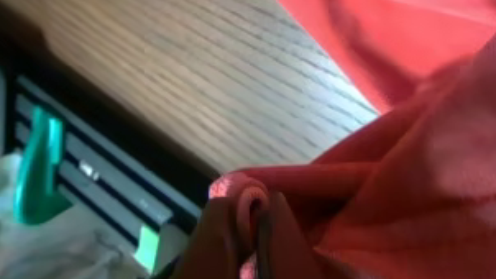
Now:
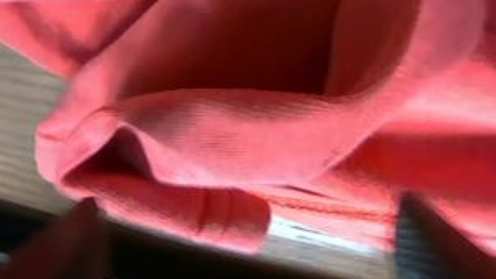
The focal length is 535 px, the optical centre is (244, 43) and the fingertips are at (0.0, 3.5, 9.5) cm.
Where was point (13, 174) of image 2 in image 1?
[231, 144]
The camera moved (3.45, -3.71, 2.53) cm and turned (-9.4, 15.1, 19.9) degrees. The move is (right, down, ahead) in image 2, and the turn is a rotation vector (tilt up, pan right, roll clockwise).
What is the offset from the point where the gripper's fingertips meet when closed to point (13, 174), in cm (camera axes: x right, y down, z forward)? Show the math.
Match in image 1: (231, 144)
Lens distortion: small
With the camera's turn undone = (231, 144) rotated by (9.4, -15.1, -19.9) degrees = (111, 81)
Shift in x = 111 - 13 = 98 px
Pixels from centre = 111 - 244 = -133 px
Depth = (focal length * move right - pixels from centre * move ahead) / shift = (535 * 3.45 - (-133) * 2.53) / 98 = (1845.75 - (-336.49)) / 98 = 2182.24 / 98 = 22.3 cm
Right of the camera = (x - centre x) * depth / focal length = (13 - 244) * 22.3 / 535 = -9.6 cm
Down from the camera = (y - centre y) * depth / focal length = (174 - 43) * 22.3 / 535 = 5.5 cm
From the fingertips = (right, down, depth) - fingertips = (-9.6, 5.5, 22.3) - (0.0, 3.5, 9.5) = (-9.6, 2.0, 12.8) cm
Between the fingers? no
